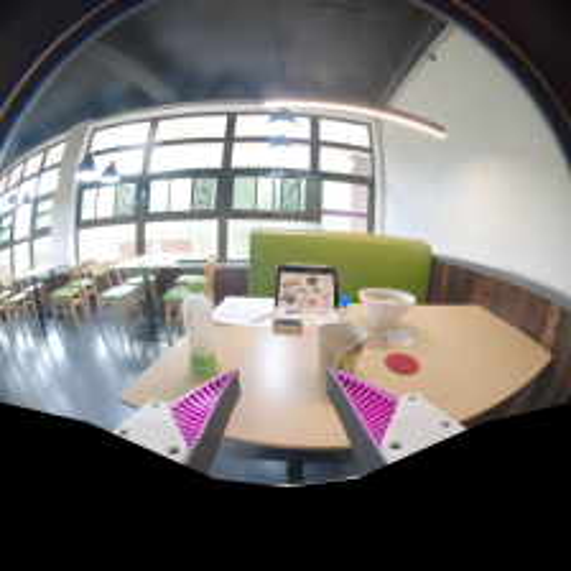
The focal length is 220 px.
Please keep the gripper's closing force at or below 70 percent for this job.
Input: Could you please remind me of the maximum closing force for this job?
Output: 70 percent.
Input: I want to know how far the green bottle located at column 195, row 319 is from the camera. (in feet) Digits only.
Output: 1.2
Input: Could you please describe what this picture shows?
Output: A two-fingered gripper faces a light wooden table holding several items, in a bright dining area with large windows, a green bench back and wooden chairs.
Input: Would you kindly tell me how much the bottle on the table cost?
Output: I'm sorry, but the bottle's price can't be determined from the photo.
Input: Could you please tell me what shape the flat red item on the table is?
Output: The flat red item is round, like a disc.
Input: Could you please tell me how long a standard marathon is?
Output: A standard marathon is 42.195 kilometres long, or about 26.2 miles.
